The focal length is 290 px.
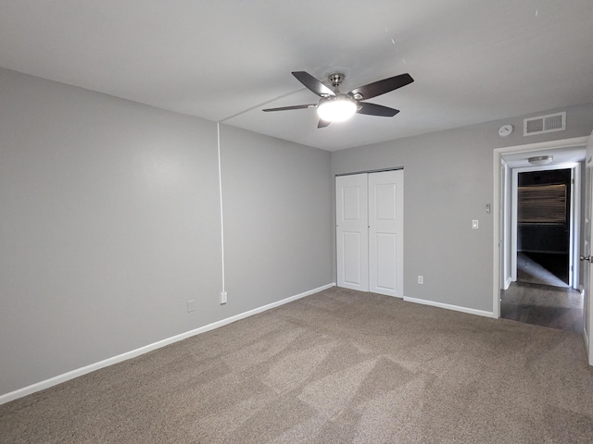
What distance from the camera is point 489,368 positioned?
240 cm

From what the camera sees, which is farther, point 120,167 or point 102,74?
point 120,167

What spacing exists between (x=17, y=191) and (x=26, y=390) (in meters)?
1.49

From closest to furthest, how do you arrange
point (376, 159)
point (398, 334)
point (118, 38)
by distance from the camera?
point (118, 38) < point (398, 334) < point (376, 159)

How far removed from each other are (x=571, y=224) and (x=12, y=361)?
23.7 ft

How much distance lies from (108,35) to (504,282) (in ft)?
19.4

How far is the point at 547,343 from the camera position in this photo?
2818 mm

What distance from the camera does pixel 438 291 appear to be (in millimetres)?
3955

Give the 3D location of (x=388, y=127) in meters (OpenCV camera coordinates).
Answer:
(1.15, -1.18, 3.58)

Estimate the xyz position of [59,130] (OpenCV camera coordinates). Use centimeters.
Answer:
(-189, -73, 230)

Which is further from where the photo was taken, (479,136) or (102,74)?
(479,136)

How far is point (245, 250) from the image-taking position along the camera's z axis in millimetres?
3676

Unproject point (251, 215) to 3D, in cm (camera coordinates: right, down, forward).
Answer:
(-58, -9, 375)

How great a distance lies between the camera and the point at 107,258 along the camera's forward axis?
2.56 m

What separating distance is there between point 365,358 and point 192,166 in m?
2.61

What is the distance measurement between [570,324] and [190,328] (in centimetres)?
428

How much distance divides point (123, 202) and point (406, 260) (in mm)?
3662

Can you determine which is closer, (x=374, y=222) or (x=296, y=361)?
(x=296, y=361)

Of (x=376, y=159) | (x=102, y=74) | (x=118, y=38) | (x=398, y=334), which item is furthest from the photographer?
(x=376, y=159)

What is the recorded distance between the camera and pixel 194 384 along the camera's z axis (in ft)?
7.43

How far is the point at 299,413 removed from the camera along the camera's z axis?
1.93 meters

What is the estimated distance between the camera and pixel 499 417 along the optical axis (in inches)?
72.7

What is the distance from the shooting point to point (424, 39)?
1.80m
